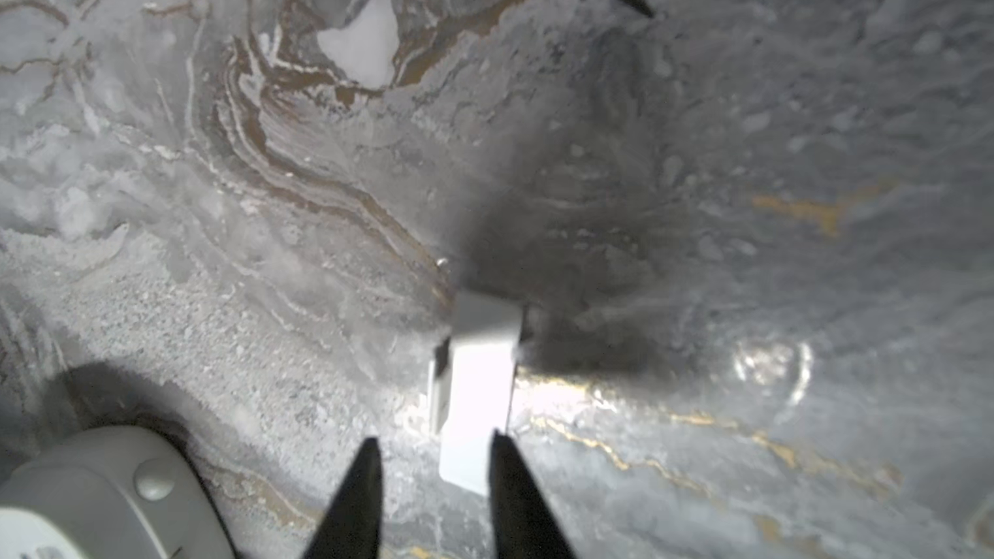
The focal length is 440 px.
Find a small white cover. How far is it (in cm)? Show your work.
Pixel: (476, 373)
Edges: (428, 386), (512, 399)
Size in the image = sqrt((512 - 428)^2 + (399 - 386)^2) = 85 px
Actual size ≈ 2.3 cm
Depth = focal length * actual size / size in the image = 440 * 2.3 / 85 = 11.9 cm
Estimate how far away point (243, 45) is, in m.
0.12
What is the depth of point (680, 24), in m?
0.08
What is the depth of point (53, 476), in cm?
15.3
